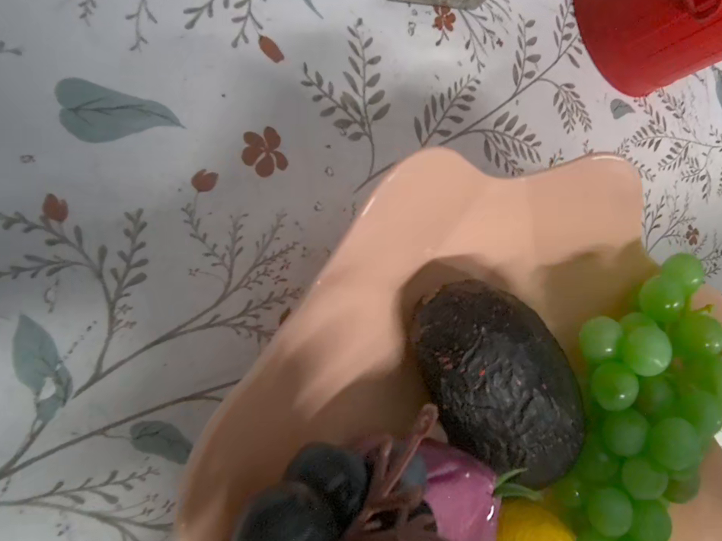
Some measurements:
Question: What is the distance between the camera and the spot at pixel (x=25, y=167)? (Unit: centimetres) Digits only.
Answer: 18.0

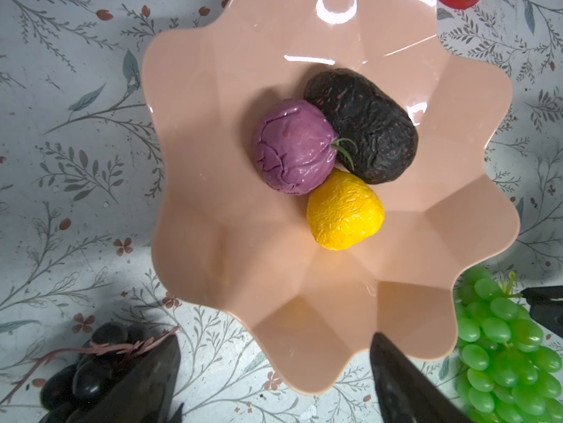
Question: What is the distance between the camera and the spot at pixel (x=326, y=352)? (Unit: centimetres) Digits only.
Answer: 14.9

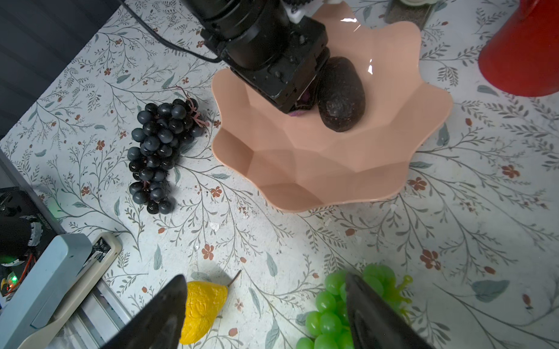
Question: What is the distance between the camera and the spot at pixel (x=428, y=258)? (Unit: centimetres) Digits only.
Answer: 22.2

